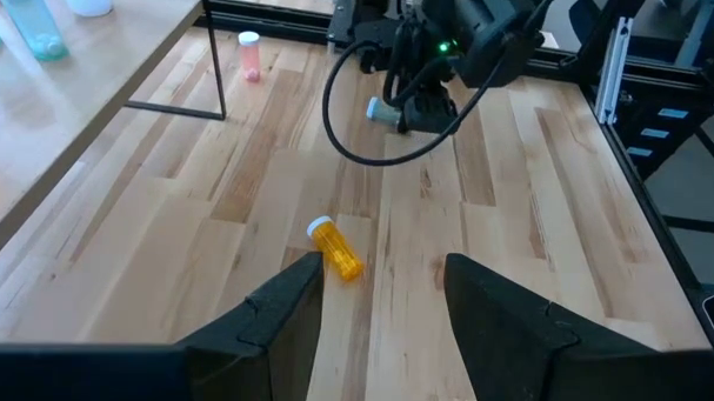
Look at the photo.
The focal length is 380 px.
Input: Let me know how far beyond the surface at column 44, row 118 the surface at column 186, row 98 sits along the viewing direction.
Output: 256 millimetres
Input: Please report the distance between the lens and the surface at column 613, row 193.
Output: 459 millimetres
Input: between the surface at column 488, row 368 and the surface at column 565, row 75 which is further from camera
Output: the surface at column 565, row 75
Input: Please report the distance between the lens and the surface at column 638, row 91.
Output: 617 millimetres
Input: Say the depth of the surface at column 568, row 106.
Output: 574 millimetres
